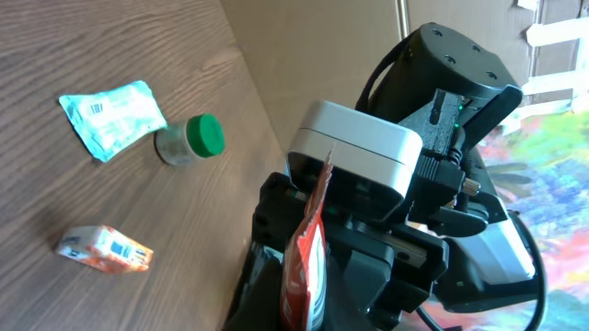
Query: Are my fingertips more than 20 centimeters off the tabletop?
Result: yep
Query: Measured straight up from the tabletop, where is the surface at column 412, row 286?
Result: about 32.6 centimeters
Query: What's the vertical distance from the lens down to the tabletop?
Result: about 32.5 centimeters
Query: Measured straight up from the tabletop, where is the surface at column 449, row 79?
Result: about 36.3 centimeters
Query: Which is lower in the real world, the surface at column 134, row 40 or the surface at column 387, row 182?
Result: the surface at column 134, row 40
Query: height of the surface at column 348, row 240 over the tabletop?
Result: about 30.1 centimeters
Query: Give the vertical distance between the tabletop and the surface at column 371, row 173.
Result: about 32.0 centimeters
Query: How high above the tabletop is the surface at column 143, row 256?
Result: about 5.5 centimeters
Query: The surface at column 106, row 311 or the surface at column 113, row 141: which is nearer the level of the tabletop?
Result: the surface at column 106, row 311
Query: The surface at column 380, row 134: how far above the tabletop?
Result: about 32.5 centimeters
